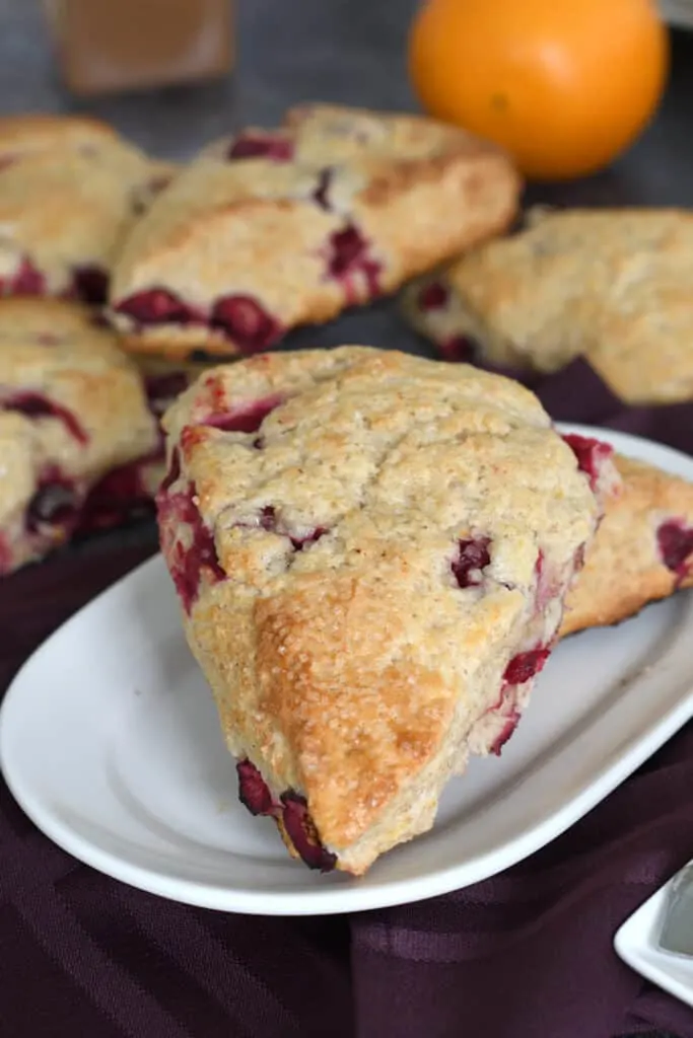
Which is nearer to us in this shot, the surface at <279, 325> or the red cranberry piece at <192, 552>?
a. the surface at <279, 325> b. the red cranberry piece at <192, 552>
b.
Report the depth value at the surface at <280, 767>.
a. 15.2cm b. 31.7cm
b.
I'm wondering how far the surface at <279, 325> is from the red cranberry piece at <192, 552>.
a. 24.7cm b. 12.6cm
b.
